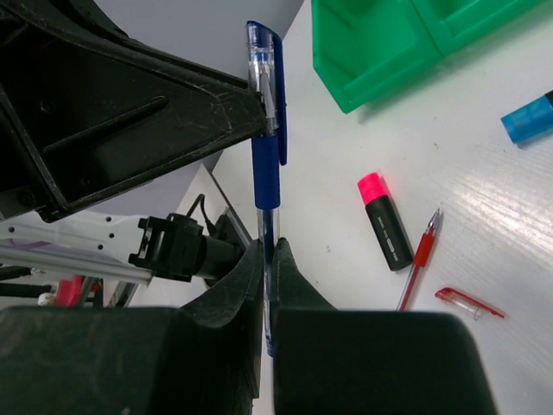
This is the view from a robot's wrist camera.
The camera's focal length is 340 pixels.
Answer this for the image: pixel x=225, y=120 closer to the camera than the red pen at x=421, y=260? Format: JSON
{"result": true}

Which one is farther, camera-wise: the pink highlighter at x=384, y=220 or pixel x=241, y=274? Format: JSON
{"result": "pink highlighter at x=384, y=220"}

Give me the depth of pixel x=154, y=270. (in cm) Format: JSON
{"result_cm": 42.4}

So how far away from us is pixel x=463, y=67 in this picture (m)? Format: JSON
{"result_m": 0.329}

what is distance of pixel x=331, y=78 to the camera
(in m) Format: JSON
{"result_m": 0.388}

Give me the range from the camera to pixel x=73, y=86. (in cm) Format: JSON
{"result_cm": 12.2}

